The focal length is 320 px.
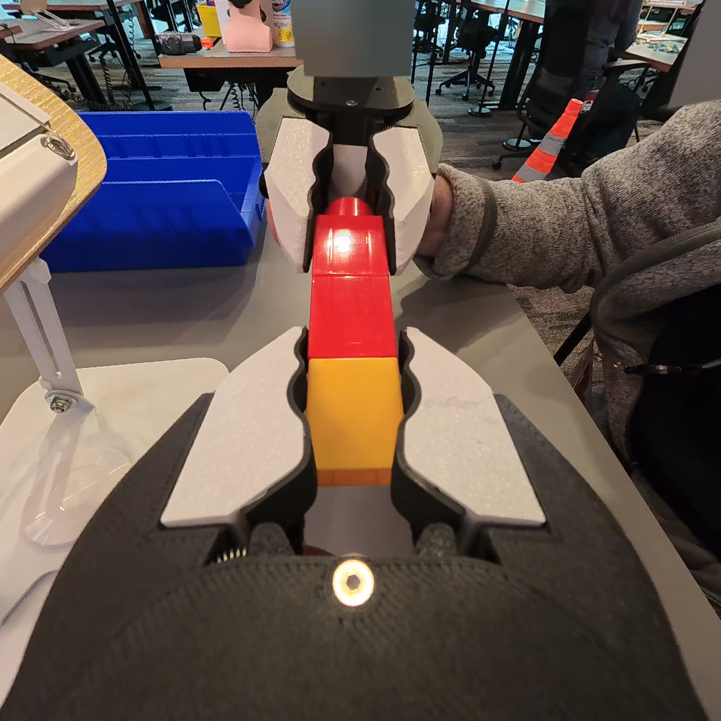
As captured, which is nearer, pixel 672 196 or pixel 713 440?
pixel 713 440

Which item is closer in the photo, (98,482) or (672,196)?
(98,482)

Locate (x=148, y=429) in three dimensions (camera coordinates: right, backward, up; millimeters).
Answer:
(-163, -246, -53)

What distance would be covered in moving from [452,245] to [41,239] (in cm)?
28.7

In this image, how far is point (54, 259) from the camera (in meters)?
0.351

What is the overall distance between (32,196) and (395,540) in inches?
9.78

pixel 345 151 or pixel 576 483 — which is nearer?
pixel 576 483

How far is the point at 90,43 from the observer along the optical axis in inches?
99.01

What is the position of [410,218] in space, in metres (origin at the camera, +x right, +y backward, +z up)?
(0.022, -0.144, 0.063)

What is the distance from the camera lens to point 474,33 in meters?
3.758

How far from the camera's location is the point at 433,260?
1.090ft

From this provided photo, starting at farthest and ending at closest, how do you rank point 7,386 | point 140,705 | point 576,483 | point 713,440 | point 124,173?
point 124,173
point 7,386
point 713,440
point 576,483
point 140,705

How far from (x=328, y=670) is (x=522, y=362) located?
0.996 feet

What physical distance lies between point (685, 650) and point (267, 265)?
44.5 cm

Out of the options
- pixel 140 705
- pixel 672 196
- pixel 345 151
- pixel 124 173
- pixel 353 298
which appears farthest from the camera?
pixel 124 173

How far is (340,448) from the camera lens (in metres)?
0.099

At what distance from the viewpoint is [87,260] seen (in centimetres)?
35.7

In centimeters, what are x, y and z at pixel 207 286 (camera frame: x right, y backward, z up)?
(-17.1, -36.0, 8.3)

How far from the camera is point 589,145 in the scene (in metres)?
2.138

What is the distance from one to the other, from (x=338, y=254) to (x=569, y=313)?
1723mm

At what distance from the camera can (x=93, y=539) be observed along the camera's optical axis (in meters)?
0.058

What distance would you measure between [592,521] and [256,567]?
61 millimetres

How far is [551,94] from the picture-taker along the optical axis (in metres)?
1.970
